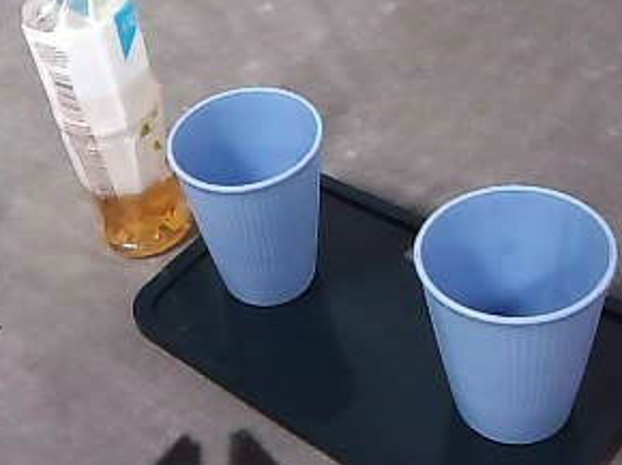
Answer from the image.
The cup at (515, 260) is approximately 7.4 centimetres in width.
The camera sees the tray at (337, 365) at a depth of 52.1 centimetres.
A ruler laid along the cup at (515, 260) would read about 11.6 centimetres.
